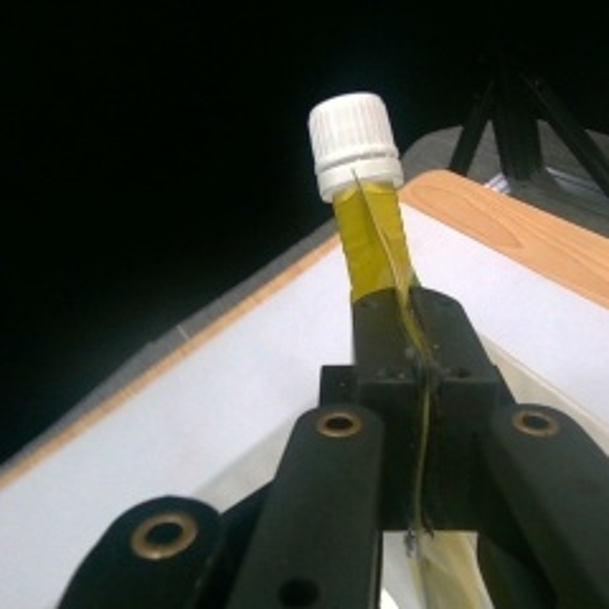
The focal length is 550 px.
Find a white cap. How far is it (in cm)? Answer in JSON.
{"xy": [356, 143], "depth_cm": 11.0}
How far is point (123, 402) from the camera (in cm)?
41.4
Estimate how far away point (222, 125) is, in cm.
110.2
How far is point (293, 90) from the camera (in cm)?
115.6
